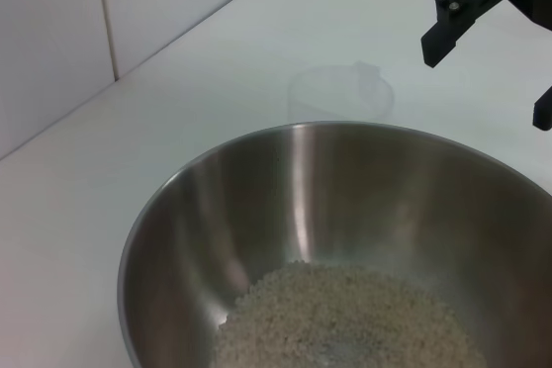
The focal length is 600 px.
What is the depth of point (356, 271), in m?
0.37
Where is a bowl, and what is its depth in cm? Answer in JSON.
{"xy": [197, 213], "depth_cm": 33.0}
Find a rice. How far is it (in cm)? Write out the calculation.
Pixel: (354, 361)
Edge pixels: (215, 348), (475, 348)
Size in pixels = 475 - 215 = 260 px
Physical size ≈ 14.2 cm
Distance from the camera = focal length · physical size / size in pixels = 600 · 14.2 / 260 = 32.8 cm
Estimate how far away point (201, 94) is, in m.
0.53
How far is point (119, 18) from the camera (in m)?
0.52
